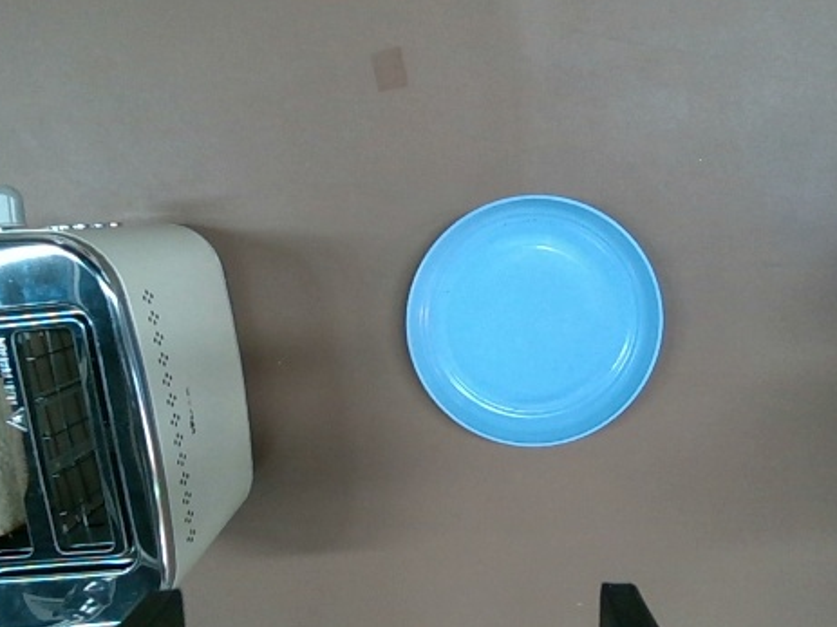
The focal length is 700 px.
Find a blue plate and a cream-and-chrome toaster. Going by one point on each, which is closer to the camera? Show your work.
Blue plate: at (534, 300), depth ≈ 55.4 cm
Cream-and-chrome toaster: at (100, 322), depth ≈ 39.5 cm
Comparison: 39.5 < 55.4
Closer: cream-and-chrome toaster
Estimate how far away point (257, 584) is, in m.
0.620
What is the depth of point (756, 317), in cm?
55.7
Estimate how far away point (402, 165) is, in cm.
54.9
